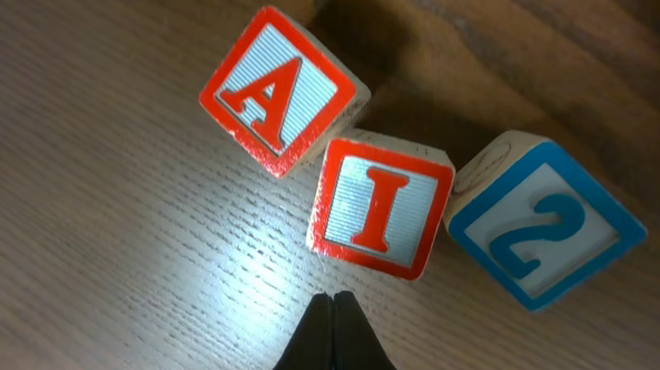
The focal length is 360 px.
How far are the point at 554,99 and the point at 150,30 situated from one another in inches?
5.04

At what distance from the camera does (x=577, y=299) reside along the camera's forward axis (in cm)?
10.9

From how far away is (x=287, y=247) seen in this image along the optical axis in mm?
127

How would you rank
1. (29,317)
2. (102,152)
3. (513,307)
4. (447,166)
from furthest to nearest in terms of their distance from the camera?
1. (29,317)
2. (102,152)
3. (513,307)
4. (447,166)

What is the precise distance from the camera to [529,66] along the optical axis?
0.326 ft

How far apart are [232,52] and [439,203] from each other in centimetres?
6.0

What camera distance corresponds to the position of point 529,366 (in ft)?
0.384

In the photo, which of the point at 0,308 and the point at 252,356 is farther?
the point at 0,308

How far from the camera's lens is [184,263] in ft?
0.452

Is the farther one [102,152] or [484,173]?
[102,152]

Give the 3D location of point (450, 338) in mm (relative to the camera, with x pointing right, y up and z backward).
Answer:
(41, -52, -121)

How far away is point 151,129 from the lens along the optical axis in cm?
12.9

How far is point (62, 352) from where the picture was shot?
6.39 inches

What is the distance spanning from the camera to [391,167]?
8.3 centimetres

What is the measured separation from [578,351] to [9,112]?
0.729 ft

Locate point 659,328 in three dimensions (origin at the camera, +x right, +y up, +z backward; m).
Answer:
(0.097, -0.042, -0.106)

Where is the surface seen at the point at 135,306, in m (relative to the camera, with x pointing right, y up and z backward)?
(-0.080, -0.050, -0.147)

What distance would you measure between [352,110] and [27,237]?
15.3 centimetres

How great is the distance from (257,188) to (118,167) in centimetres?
5.7

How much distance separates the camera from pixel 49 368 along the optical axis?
6.54 inches

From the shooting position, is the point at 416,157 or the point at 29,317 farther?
the point at 29,317

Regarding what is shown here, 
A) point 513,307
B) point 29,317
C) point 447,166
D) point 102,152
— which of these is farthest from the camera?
point 29,317

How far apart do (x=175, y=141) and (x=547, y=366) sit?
0.479 feet
